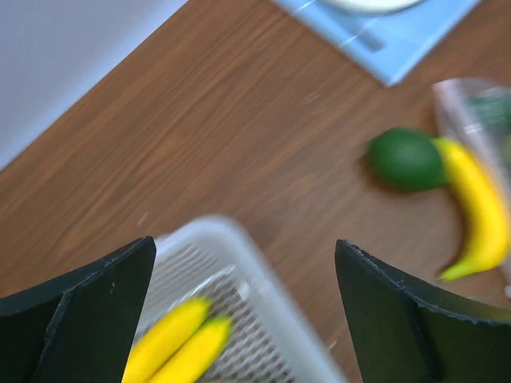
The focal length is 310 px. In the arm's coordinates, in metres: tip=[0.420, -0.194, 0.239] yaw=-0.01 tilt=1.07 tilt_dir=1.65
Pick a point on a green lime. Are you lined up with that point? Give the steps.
Green lime: at (405, 159)
Spot straight below the gripper: (281, 256)
Gap right in the image ≈ 0.133 m
Gap up in the image ≈ 0.096 m
Image right, in the arm's axes = (cos(yaw), sin(yaw)) = (cos(-0.01), sin(-0.01)) = (1.000, -0.010)
Image up, in the arm's axes = (-sin(yaw), cos(yaw)) = (0.010, 1.000)
Move = gap right × image right + gap up × image up = 0.133 × (1.000, -0.010) + 0.096 × (0.010, 1.000) = (0.134, 0.095) m
New position = tip + move = (0.420, -0.194) + (0.134, 0.095) = (0.554, -0.099) m
Length of the move = √(0.134² + 0.095²) = 0.164 m
Lined up (within 0.02 m)? 0.164 ≥ 0.02, so no
